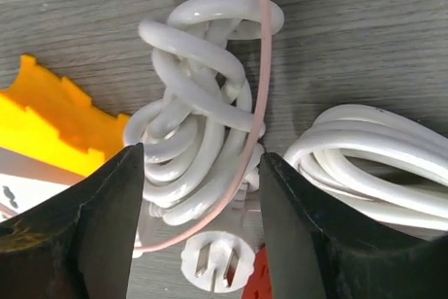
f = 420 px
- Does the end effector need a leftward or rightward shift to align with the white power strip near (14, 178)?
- Left
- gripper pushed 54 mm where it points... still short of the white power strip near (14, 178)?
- Nope
